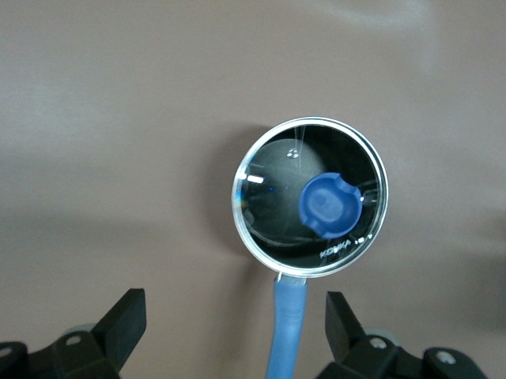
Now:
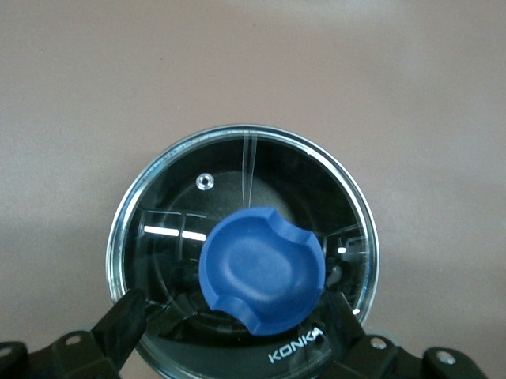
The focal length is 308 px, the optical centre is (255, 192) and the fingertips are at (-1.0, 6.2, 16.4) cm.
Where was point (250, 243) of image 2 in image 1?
[323, 192]
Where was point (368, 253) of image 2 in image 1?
[380, 201]
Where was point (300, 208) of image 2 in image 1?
[334, 166]
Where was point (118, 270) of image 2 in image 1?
[239, 201]
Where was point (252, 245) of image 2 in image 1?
[324, 193]
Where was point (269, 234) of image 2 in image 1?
[333, 187]
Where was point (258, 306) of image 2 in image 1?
[325, 224]
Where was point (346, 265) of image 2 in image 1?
[364, 208]
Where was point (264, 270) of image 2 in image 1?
[329, 206]
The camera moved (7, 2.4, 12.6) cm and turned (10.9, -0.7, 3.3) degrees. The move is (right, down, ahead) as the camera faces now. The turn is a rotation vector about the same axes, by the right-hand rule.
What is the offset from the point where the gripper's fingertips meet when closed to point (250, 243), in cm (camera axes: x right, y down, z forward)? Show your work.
In image 1: (323, 192)
Lens distortion: small
Corrected for the turn = (323, 192) rotated by (-10.9, 0.7, -3.3) degrees = (330, 247)
Disparity in x = 330 − 250 = 80 px
Pixels from centre = 330 − 255 = 75 px
Depth = (focal length × move right − pixels from centre × move ahead) / disparity = (308 × 7 − 75 × 12.6) / 80 = (2156 − 945) / 80 = 1211 / 80 = 15.1 cm
Right of the camera = (x − centre x) × depth / focal length = (250 − 255) × 15.1 / 308 = -0.2 cm
Down from the camera = (y − centre y) × depth / focal length = (243 − 192) × 15.1 / 308 = 2.5 cm
Offset = (right, down, depth) − fingertips = (-0.2, 2.5, 15.1) − (-1.0, 6.2, 16.4) = (0.8, -3.7, -1.3) cm
Between the fingers? no
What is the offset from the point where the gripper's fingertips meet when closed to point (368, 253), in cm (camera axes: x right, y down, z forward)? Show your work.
In image 1: (380, 201)
Lens distortion: small, but the parallax is too slight for a reliable depth
Depth ≈ 20.2 cm
Right of the camera = (x − centre x) × depth / focal length = (368 − 255) × 20.2 / 308 = 7.4 cm
Down from the camera = (y − centre y) × depth / focal length = (253 − 192) × 20.2 / 308 = 4.0 cm
Offset = (right, down, depth) − fingertips = (7.4, 4.0, 20.2) − (-1.0, 6.2, 16.4) = (8.4, -2.2, 3.8) cm
Between the fingers? no
